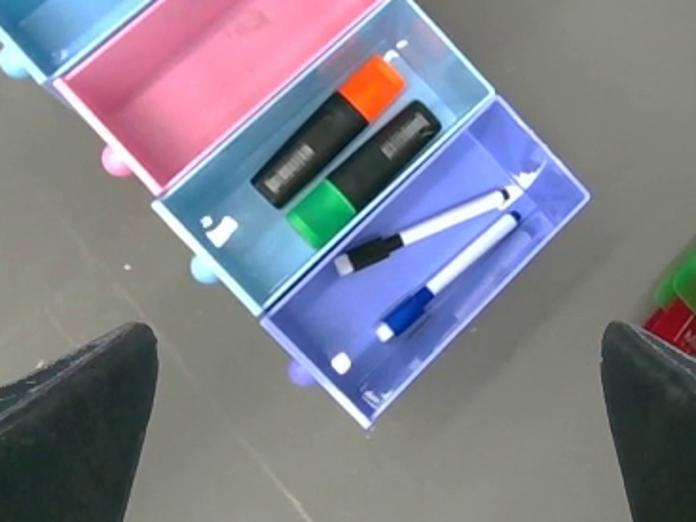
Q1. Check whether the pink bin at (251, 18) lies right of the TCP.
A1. No

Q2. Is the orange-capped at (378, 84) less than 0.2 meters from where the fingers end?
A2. No

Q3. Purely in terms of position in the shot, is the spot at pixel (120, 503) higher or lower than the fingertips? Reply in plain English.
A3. In the shot, the spot at pixel (120, 503) appears lower than the fingertips.

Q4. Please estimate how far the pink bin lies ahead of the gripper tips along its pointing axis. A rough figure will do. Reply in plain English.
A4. The approach-axis offset between the TCP and the pink bin is 0.30 meters.

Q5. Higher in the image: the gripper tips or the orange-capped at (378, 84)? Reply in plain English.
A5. In the image, the orange-capped at (378, 84) appears higher than the gripper tips.

